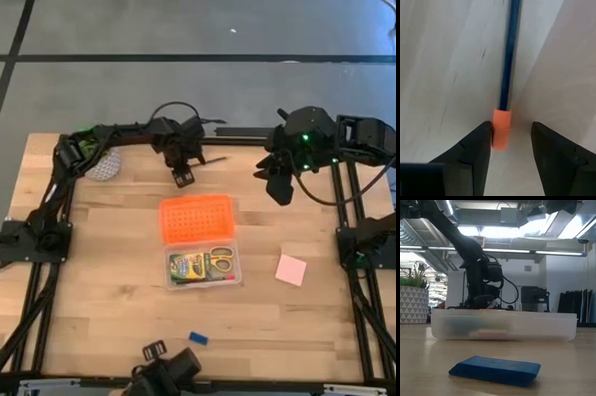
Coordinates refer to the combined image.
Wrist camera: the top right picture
The blue pencil near [505, 93] lies roughly 2.5 cm from the fingertips.
